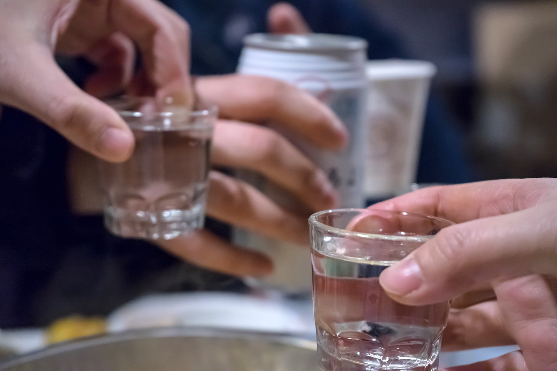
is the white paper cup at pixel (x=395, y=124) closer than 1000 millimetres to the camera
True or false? true
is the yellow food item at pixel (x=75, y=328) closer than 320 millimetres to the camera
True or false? false
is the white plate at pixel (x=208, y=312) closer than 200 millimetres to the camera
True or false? false
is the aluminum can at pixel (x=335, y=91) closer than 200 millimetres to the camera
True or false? false
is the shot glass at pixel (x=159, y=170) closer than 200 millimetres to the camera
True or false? false
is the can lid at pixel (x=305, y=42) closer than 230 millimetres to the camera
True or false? false
